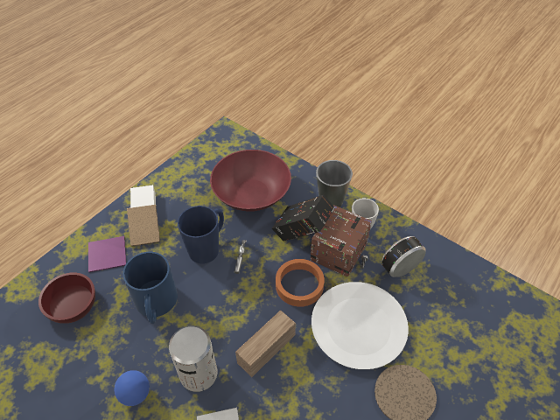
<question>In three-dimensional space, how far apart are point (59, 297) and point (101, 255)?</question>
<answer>Approximately 11.3 centimeters.</answer>
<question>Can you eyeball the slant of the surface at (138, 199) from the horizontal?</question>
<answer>Approximately 0°.</answer>
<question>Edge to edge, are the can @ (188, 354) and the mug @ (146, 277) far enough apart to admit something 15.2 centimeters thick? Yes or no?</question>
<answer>No.</answer>
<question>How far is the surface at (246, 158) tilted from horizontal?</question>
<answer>Approximately 58°.</answer>
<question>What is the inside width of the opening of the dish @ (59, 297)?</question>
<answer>Approximately 9.3 centimeters.</answer>
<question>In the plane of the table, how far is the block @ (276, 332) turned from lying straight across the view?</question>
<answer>Approximately 46°.</answer>
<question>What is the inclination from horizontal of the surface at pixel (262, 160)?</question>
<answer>Approximately 56°.</answer>
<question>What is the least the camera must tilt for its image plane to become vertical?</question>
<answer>Approximately 51°.</answer>
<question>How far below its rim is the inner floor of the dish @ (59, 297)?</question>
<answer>Approximately 2.7 centimeters.</answer>
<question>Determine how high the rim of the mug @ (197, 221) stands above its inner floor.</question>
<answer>Approximately 9.3 centimeters.</answer>
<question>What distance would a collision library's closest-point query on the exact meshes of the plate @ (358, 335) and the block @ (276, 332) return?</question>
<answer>Approximately 3.2 centimeters.</answer>
